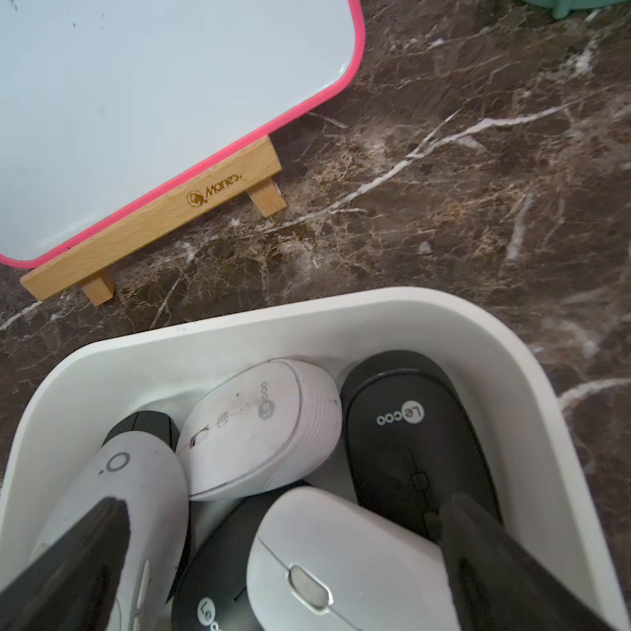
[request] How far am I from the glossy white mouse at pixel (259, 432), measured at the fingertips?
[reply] 0.063 m.
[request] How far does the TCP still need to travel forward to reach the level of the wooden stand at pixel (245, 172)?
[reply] 0.167 m.
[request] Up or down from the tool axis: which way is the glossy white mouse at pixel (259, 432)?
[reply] Down.
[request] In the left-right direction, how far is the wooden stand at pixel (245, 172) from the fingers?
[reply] Left 0.022 m.
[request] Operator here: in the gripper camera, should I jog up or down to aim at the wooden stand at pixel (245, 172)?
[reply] Up.
